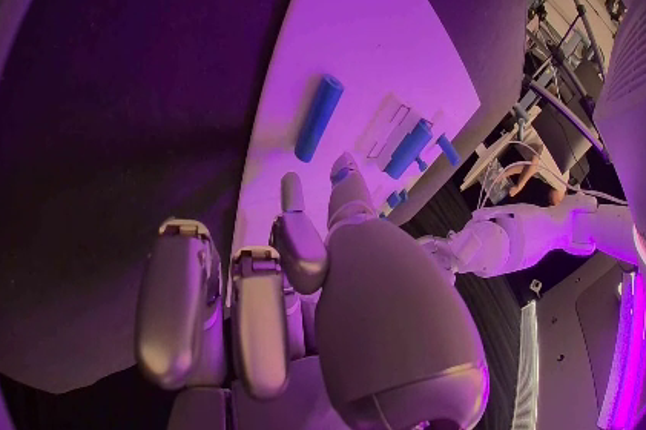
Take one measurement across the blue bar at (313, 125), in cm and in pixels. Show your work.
Actual span ≈ 5.0 cm
Edges: (299, 160), (334, 78)
Apparent span = √((334 - 299)² + (160 - 78)²) = 89 px
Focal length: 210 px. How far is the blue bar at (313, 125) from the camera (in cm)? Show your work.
Depth = focal length · actual span / apparent span = 210 · 5.0 / 89 = 11.8 cm
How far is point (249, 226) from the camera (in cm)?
18.5
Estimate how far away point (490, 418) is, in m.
1.113
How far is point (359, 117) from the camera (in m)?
0.163
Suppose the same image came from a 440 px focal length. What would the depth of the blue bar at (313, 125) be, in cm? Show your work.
Depth = focal length · actual span / apparent span = 440 · 5.0 / 89 = 24.7 cm
